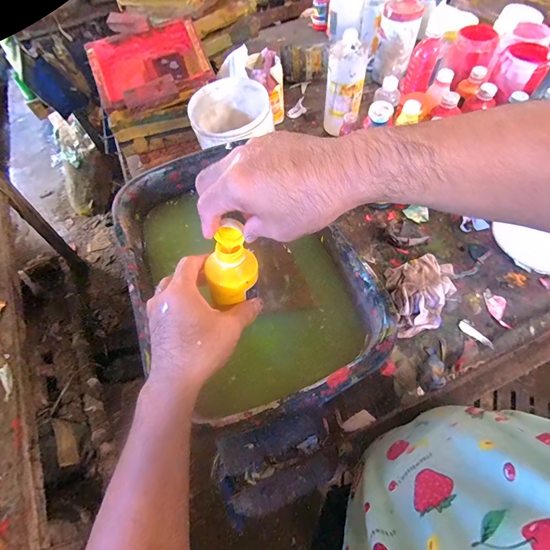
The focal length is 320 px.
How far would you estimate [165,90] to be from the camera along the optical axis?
0.68m

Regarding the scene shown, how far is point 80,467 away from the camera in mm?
1228

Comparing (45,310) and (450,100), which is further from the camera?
(45,310)

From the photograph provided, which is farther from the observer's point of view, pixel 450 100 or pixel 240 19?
pixel 240 19

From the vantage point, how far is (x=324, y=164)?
0.767 feet

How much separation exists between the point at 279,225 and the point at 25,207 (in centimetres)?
155.0

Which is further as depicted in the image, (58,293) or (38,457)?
(58,293)

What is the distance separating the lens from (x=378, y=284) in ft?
1.39

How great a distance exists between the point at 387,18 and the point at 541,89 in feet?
1.36

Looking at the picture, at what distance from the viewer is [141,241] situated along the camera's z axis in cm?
55.5

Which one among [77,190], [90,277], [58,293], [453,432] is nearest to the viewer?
[453,432]

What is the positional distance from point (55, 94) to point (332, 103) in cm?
151.4

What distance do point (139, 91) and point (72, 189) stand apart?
5.515 ft

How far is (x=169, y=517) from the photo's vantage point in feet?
0.86

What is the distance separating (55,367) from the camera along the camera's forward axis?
4.898 ft

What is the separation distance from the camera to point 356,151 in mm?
229

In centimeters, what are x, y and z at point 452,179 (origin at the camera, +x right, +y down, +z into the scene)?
(12.3, -6.7, 22.1)

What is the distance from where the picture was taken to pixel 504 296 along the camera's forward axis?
57.7 cm

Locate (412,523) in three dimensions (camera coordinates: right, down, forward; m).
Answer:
(0.123, 0.221, 0.284)

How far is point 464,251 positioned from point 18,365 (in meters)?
1.10

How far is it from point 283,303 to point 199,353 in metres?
0.21

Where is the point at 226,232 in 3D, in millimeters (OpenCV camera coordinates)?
(-52, -45, 337)

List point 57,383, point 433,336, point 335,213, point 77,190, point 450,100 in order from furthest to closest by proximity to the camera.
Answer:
1. point 77,190
2. point 57,383
3. point 450,100
4. point 433,336
5. point 335,213
